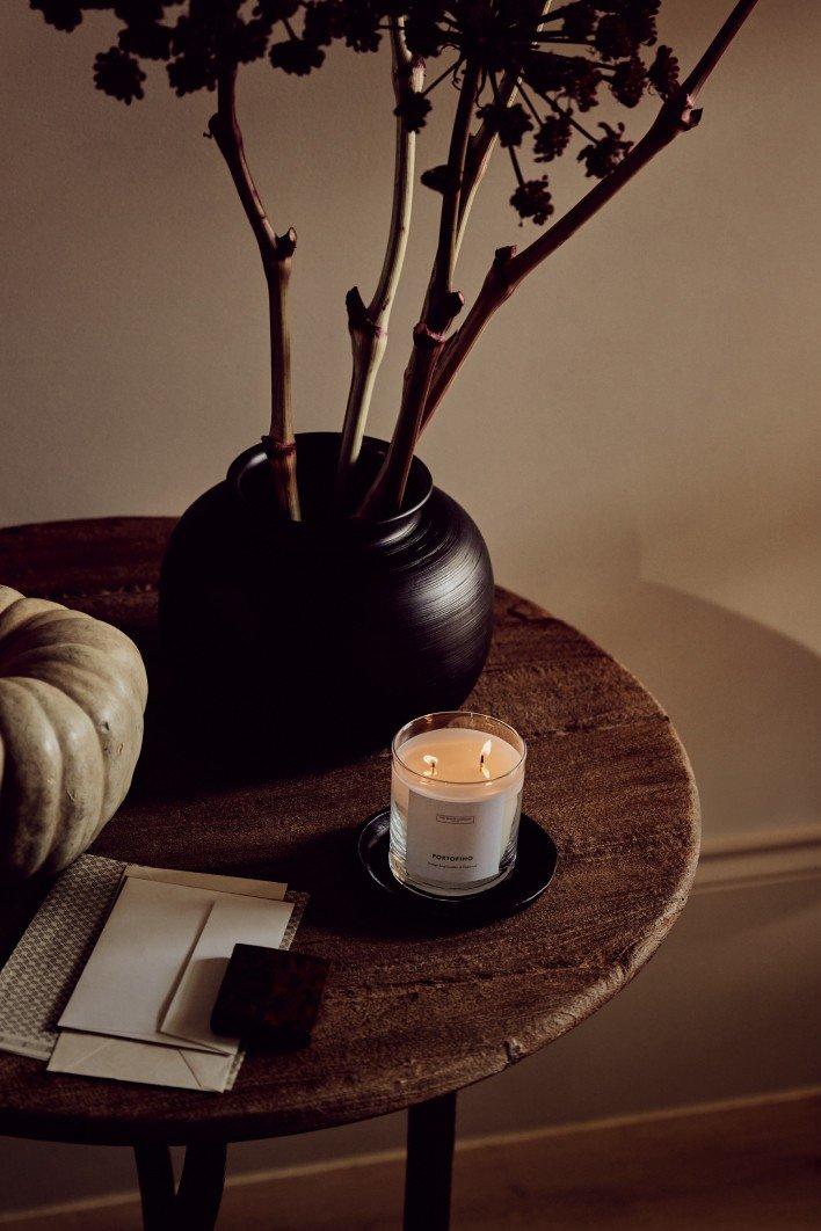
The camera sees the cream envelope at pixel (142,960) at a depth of 1182 millimetres.
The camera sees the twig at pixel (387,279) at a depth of 1306 millimetres.
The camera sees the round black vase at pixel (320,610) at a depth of 1266 millimetres.
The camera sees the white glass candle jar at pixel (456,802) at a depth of 1202 millimetres.
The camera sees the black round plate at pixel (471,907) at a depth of 1230 millimetres.
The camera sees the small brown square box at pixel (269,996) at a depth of 1144 millimetres.
